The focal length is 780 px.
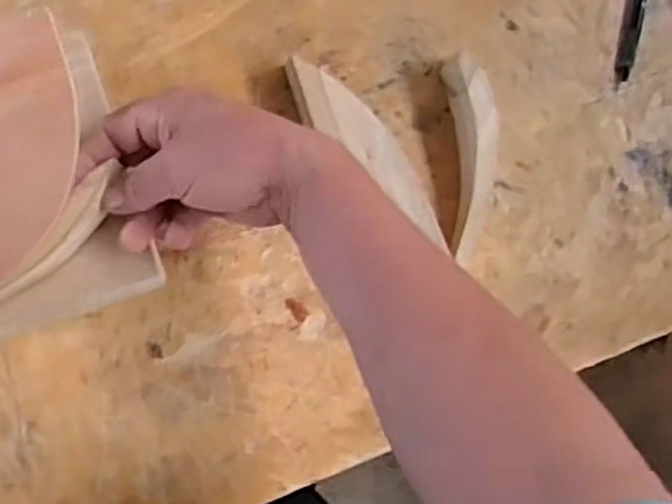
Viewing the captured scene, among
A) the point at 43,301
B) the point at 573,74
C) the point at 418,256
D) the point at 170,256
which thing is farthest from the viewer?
the point at 573,74

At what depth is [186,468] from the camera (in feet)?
1.814

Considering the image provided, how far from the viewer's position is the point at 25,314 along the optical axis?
0.444 metres

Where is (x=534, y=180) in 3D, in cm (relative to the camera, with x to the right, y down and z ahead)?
(15.2, -5.5, 60.1)

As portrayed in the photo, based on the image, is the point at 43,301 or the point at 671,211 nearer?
the point at 43,301

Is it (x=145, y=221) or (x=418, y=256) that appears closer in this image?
(x=418, y=256)

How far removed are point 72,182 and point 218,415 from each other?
0.674ft

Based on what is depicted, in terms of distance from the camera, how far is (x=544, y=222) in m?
0.609

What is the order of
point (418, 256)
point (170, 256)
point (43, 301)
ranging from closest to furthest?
1. point (418, 256)
2. point (43, 301)
3. point (170, 256)

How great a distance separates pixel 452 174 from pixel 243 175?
8.55 inches

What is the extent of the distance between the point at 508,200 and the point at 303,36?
0.650 feet

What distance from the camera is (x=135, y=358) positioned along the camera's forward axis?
54.2cm

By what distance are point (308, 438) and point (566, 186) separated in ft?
0.904

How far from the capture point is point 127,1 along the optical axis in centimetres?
52.9

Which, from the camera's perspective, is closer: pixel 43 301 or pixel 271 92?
pixel 43 301

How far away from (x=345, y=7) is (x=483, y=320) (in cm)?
30.2

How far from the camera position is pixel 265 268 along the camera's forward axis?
0.561 m

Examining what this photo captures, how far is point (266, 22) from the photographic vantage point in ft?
1.825

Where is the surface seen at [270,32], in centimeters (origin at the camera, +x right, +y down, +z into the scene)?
(-4.8, -16.1, 55.6)

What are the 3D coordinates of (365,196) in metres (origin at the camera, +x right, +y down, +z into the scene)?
(0.015, -0.029, 0.406)

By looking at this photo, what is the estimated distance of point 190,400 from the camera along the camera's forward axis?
0.556 meters

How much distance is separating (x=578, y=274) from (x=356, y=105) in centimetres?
22.6

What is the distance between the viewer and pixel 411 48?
22.65 inches
